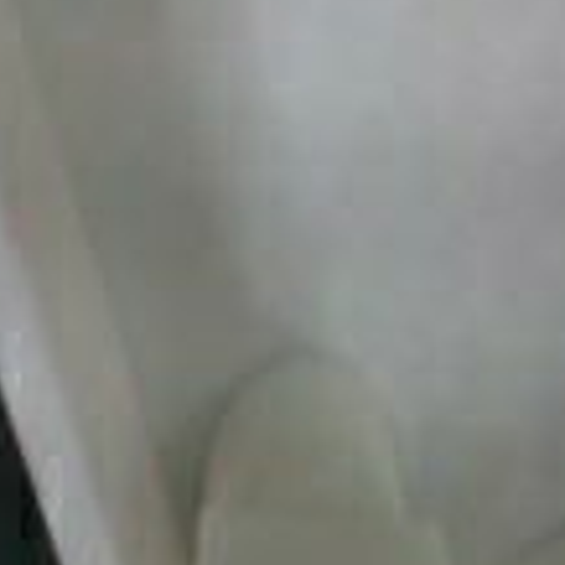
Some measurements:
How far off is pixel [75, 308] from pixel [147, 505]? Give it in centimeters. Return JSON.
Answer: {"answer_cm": 2.1}
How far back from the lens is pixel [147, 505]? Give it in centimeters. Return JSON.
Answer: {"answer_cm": 12.3}
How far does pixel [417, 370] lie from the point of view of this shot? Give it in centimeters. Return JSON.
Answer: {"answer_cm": 13.1}
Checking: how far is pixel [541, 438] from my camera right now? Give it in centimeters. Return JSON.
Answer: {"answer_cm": 13.3}
